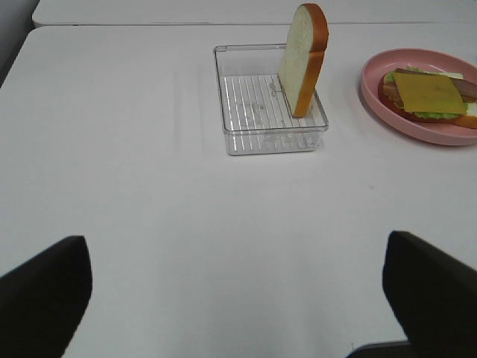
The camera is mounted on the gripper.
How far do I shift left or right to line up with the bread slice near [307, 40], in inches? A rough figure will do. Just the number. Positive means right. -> 4
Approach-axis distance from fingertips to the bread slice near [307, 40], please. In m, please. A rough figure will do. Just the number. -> 0.39
